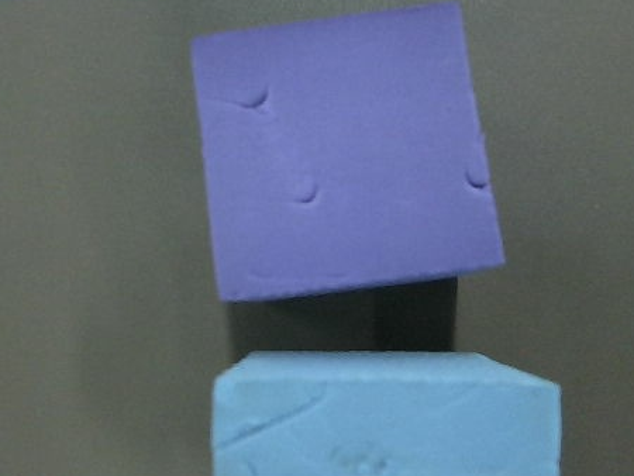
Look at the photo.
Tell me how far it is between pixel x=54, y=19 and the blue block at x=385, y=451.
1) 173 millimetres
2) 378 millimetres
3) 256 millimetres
1
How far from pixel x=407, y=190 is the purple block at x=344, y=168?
15 millimetres
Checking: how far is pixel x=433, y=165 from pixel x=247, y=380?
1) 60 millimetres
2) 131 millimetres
1
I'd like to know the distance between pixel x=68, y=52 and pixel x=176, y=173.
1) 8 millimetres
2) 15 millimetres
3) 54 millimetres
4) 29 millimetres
3
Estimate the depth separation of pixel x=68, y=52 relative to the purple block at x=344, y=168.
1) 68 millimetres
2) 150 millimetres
1
